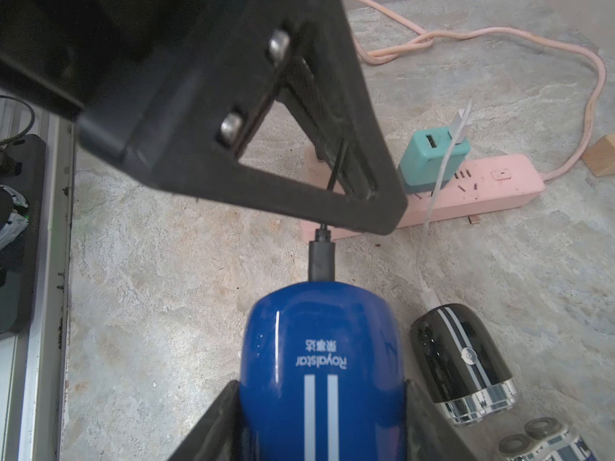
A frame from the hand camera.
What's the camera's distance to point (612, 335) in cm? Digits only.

20

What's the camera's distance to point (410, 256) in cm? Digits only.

23

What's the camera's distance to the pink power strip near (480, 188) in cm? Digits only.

23

